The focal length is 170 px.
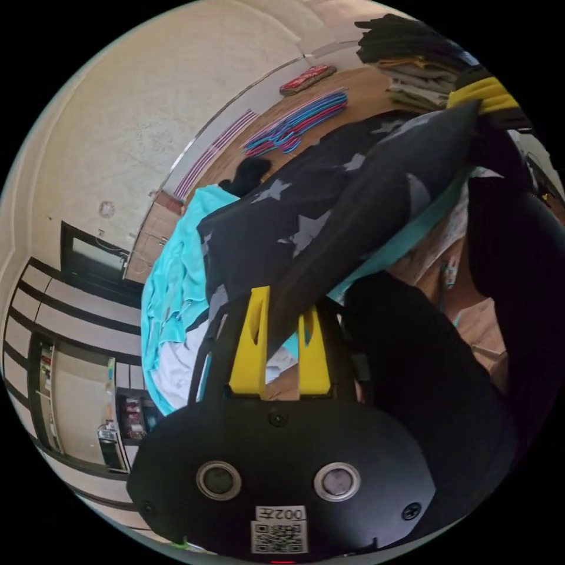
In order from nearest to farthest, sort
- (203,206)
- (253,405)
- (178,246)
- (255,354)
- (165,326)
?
(253,405), (255,354), (165,326), (203,206), (178,246)

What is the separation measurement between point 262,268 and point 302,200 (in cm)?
11.9

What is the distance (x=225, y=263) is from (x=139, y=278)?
2228 mm

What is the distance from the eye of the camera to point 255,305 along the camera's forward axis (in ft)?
0.334

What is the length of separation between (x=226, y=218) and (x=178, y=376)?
14.58 inches

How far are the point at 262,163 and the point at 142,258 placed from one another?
6.230 feet

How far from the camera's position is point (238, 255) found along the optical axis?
241 millimetres

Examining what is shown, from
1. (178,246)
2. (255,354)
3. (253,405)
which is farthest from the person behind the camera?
(178,246)

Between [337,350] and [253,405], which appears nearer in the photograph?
[253,405]

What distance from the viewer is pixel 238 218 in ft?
0.930

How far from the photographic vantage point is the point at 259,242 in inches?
9.24

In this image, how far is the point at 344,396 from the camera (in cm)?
5.6

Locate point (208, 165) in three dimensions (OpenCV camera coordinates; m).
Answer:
(-0.832, -1.313, 1.381)

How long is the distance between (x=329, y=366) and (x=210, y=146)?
2085 mm

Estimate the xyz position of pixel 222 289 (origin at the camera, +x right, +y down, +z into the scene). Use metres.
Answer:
(-0.089, 0.002, 0.226)

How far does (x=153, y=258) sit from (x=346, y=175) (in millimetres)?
2115

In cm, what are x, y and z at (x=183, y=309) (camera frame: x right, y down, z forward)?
(-20.9, 4.4, 30.2)

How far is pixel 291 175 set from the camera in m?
0.274

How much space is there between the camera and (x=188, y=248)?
38.8 cm

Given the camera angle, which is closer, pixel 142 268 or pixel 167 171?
pixel 167 171

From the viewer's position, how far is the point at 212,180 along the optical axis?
0.988m

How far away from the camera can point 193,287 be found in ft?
0.936

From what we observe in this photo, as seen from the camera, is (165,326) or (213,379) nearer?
(213,379)
